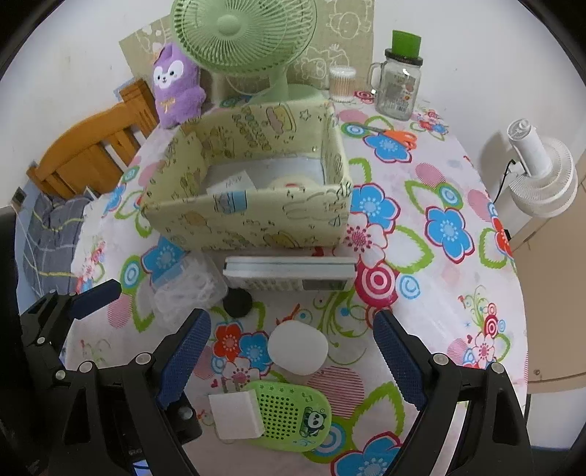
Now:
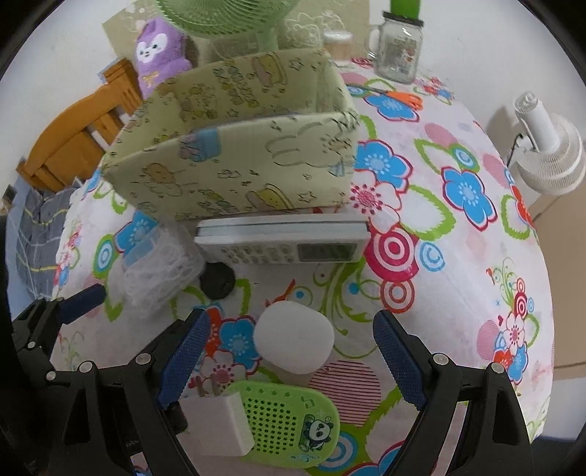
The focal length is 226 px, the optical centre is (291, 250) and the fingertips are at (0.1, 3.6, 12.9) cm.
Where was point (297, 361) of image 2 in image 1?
[299, 366]
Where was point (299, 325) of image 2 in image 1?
[302, 338]
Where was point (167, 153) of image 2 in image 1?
[204, 206]
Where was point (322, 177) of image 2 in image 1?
[323, 227]
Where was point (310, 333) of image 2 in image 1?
[309, 344]
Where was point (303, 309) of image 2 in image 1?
[305, 326]
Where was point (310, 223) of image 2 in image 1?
[313, 264]
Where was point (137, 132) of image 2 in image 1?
[167, 172]
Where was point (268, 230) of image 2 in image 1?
[281, 269]
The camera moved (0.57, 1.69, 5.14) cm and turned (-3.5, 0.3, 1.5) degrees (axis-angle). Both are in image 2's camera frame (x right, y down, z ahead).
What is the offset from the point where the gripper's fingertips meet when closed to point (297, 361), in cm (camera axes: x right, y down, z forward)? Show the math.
In image 1: (299, 366)
Lens distortion: too large to triangulate
Depth by eye ≈ 13.8 cm
Right of the camera ≈ 0.4 cm
Down from the camera ≈ 7.4 cm
Offset = (right, down, depth) − fingertips = (0.4, 7.4, 13.8) − (0.1, 3.6, 12.9) = (0.3, 3.8, 0.9) cm
Between the fingers? no
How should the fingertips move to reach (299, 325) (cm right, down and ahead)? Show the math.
In image 1: (302, 338)
Lens distortion: small
With the camera's turn undone = (302, 338) rotated by (3.5, -0.3, -1.5) degrees = (303, 322)
Shift in x = 303 − 299 = 4 px, too small to triangulate
Depth by eye ≈ 14.6 cm
Right of the camera ≈ 0.6 cm
Down from the camera ≈ 5.0 cm
Offset = (right, down, depth) − fingertips = (0.6, 5.0, 14.6) − (0.1, 3.6, 12.9) = (0.5, 1.4, 1.7) cm
Between the fingers? maybe
